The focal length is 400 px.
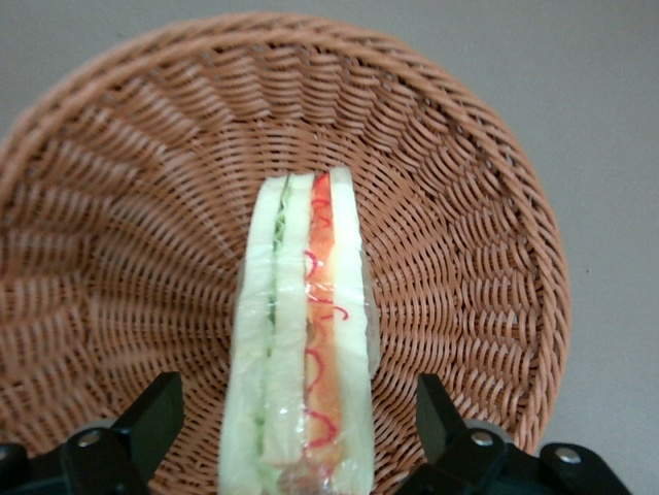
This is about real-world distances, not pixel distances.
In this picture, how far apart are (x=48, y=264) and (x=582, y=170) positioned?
1.043 ft

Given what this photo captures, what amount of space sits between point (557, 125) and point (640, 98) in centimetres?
6.0

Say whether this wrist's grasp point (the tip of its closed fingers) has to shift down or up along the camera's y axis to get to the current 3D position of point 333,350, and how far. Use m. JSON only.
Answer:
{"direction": "up", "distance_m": 0.018}

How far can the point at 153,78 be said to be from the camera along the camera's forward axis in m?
0.179

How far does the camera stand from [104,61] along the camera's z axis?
169 mm

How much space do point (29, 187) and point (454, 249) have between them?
219 mm

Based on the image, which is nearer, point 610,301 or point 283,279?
point 283,279

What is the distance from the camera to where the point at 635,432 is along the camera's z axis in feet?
0.924

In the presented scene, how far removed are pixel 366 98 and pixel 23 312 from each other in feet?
0.653

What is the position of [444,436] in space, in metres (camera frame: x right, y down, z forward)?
(0.032, 0.052, 0.113)

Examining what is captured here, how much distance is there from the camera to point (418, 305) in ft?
0.767

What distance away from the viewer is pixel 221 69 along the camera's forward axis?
0.606 feet

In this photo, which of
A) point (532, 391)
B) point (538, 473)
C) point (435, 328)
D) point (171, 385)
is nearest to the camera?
point (538, 473)

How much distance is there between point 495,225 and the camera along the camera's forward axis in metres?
0.210

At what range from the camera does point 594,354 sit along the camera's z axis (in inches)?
10.74

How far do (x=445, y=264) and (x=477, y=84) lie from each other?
114 mm

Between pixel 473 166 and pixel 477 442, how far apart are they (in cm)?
14.0

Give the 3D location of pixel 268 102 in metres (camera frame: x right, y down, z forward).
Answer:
(-0.033, -0.078, 0.206)

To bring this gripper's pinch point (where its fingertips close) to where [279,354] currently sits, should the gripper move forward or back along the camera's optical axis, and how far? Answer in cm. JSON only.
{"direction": "back", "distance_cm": 2.5}

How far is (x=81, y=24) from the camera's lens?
0.718ft

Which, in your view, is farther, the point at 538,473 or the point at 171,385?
the point at 171,385

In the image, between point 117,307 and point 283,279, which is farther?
point 117,307

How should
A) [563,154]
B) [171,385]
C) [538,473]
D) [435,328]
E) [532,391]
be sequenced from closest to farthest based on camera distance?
[538,473] → [171,385] → [532,391] → [435,328] → [563,154]

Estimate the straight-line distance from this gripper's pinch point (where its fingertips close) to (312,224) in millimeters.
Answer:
65

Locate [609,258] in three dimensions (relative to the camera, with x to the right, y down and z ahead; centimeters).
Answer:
(18.7, 0.4, 26.7)

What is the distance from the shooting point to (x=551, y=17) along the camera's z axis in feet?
0.814

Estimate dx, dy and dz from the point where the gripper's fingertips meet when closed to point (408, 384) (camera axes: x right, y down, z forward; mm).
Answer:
(58, 27, 78)
